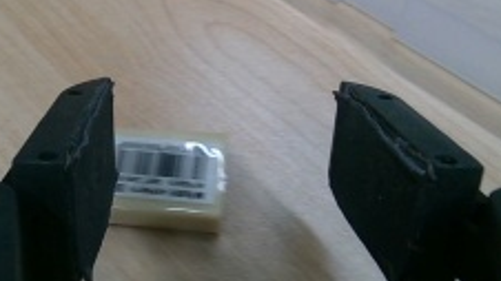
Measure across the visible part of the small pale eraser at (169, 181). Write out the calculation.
Actual span ≈ 2.3 cm
Opposite edges: (167, 227), (172, 134)
Apparent span = √((172 − 167)² + (227 − 134)²) = 93 px
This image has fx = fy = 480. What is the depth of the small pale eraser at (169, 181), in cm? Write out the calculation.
Depth = focal length × actual span / apparent span = 480 × 2.3 / 93 = 11.9 cm
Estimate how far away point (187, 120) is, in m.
0.137
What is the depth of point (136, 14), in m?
0.162
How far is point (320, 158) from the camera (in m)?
0.129
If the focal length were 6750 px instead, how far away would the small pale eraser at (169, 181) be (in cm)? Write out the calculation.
Depth = focal length × actual span / apparent span = 6750 × 2.3 / 93 = 166.9 cm
